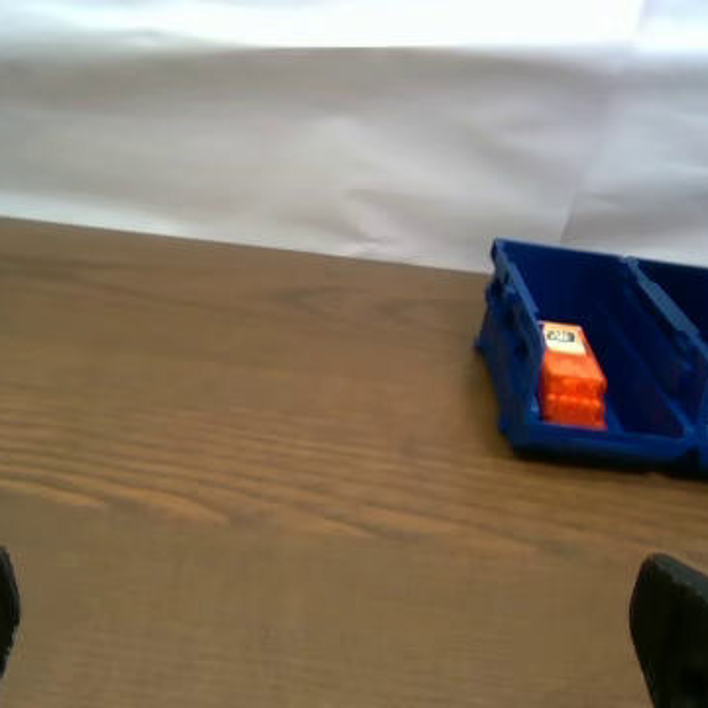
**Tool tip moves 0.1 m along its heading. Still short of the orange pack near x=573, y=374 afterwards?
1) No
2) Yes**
2) Yes

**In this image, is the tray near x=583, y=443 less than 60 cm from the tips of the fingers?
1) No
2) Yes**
2) Yes

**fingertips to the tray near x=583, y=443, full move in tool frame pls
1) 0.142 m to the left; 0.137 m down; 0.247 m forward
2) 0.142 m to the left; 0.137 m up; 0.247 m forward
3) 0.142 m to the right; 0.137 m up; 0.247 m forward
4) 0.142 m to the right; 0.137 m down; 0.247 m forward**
4) 0.142 m to the right; 0.137 m down; 0.247 m forward

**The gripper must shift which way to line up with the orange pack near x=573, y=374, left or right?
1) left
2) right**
2) right

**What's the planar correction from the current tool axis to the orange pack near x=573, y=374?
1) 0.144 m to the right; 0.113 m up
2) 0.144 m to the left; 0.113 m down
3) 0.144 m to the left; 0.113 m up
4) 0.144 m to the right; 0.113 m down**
4) 0.144 m to the right; 0.113 m down

